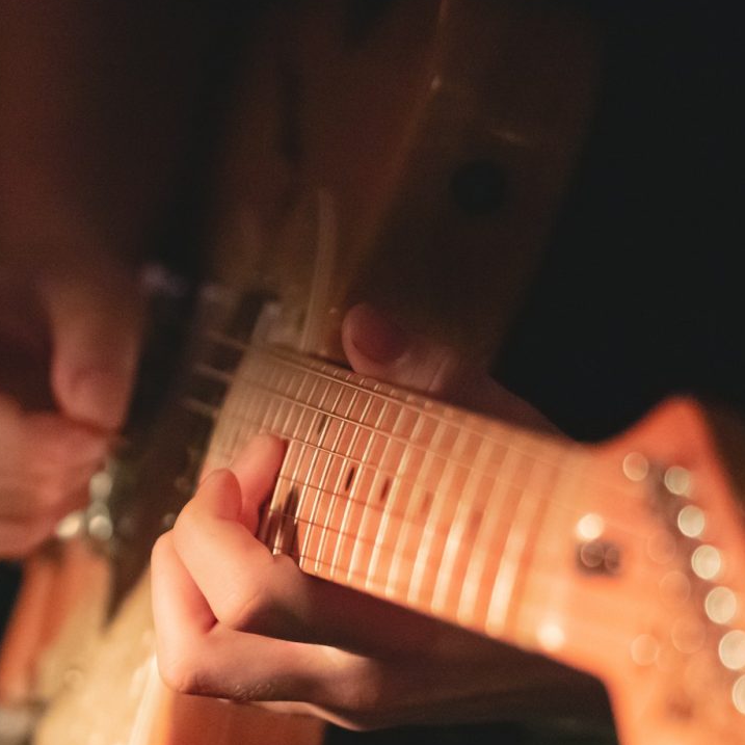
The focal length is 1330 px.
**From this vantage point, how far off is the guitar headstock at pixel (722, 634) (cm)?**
25.7 cm.

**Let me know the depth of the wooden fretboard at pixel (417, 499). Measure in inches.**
12.2 in.

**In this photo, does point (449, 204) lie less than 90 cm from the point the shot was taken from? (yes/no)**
Yes.

